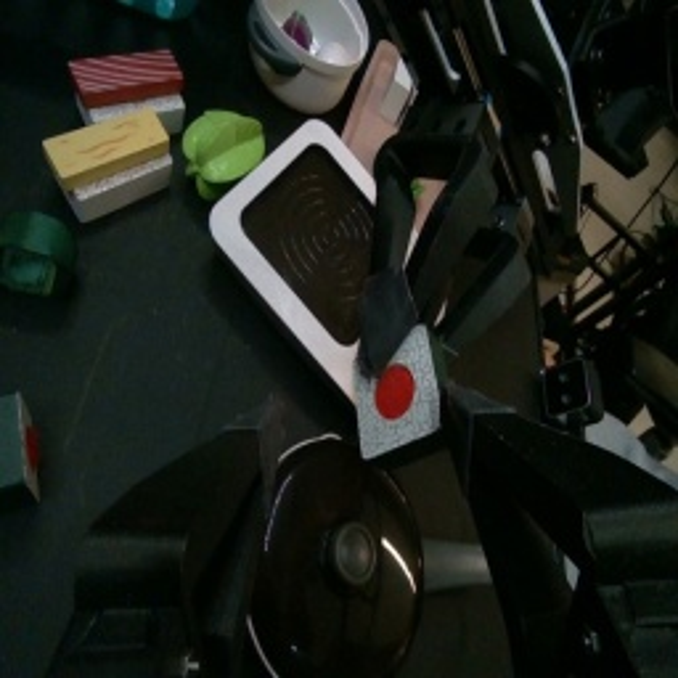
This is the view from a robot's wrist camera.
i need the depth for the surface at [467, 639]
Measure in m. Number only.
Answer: 0.292
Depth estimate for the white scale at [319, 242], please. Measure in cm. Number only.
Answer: 30.6
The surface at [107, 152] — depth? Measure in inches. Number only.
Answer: 10.4
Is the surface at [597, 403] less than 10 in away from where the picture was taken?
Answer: No.
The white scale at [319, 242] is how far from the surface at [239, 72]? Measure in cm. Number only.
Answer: 16.1
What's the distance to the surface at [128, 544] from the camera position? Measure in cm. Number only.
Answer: 7.1
